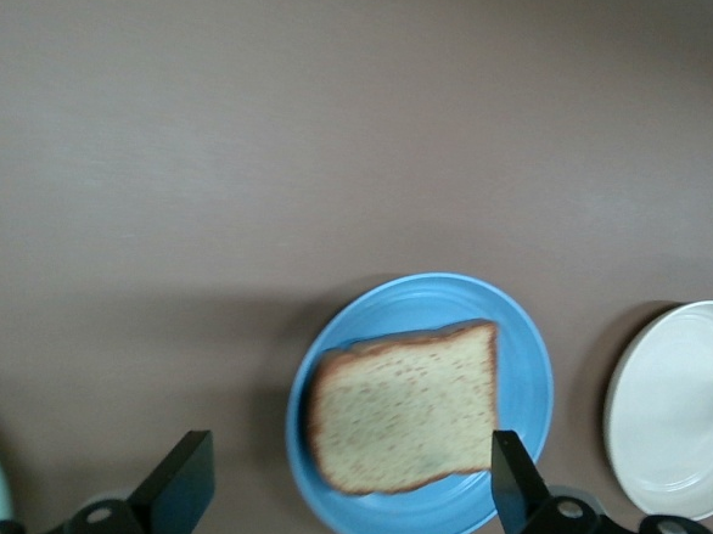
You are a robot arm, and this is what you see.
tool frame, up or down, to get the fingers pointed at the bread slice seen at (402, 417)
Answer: down
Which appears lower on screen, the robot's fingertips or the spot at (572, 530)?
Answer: the spot at (572, 530)
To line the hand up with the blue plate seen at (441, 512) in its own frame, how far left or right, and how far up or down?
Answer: 53 millimeters to the right; 144 millimeters down
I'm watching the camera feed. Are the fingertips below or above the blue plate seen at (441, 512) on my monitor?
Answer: above
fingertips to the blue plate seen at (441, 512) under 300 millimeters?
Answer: yes
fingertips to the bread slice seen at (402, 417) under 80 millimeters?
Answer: no
